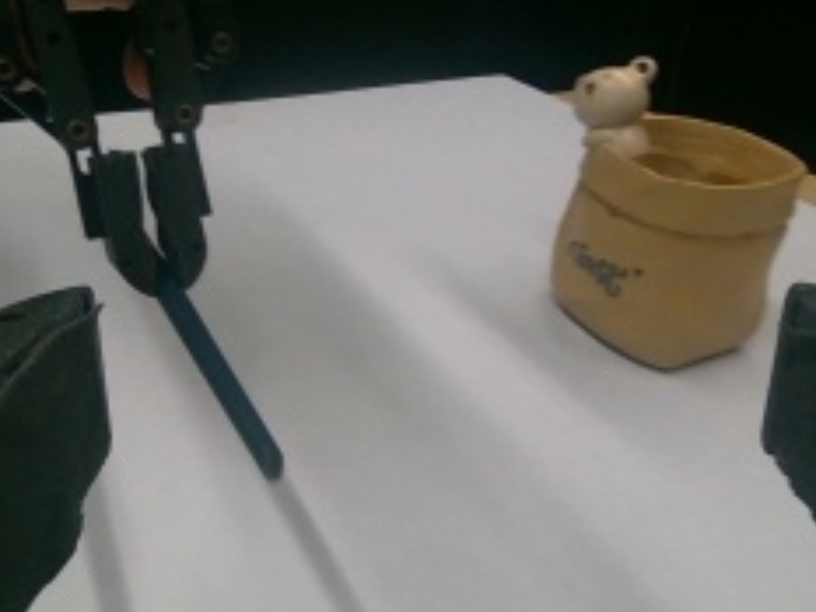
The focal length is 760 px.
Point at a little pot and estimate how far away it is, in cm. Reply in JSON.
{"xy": [674, 260], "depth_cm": 27.0}
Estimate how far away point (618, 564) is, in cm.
21.0
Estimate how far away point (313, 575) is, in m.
0.20
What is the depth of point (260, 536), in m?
0.22
